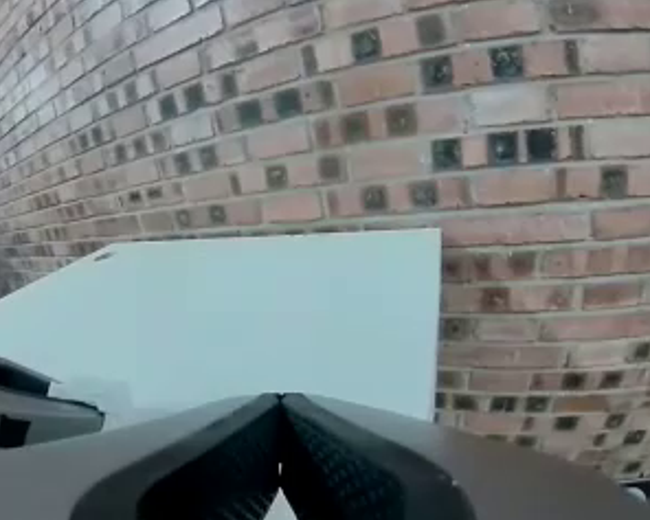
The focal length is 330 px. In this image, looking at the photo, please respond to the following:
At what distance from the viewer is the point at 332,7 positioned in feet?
1.393

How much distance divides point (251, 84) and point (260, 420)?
0.560 m

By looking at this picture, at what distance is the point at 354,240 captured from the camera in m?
0.523

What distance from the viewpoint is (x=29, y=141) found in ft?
2.548

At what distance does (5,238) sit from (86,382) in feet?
5.129

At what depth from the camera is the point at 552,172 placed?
43.3 cm

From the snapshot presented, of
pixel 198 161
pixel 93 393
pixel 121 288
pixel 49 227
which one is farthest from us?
pixel 49 227

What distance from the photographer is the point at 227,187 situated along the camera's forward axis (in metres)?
0.613

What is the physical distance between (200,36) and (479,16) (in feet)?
1.528

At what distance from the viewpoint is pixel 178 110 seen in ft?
1.886

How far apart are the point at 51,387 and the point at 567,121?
2.105 ft

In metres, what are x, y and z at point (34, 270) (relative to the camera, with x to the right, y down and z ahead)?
(-1.206, 0.067, 1.077)

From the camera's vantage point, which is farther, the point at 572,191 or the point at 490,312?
the point at 490,312

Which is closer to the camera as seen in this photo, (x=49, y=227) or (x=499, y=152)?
(x=499, y=152)

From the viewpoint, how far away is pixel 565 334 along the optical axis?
0.521m

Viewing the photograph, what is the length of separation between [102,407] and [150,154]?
608 mm

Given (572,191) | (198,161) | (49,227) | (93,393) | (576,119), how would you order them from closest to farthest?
1. (93,393)
2. (576,119)
3. (572,191)
4. (198,161)
5. (49,227)

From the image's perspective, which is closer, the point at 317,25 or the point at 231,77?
the point at 317,25

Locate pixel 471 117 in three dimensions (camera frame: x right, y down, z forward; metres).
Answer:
(0.214, -0.201, 0.439)

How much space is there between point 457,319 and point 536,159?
0.292 m

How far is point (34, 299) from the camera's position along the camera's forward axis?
19.24 inches

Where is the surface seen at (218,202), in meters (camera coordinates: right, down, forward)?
(-0.214, -0.115, 0.636)

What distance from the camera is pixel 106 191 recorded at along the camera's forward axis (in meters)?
0.735
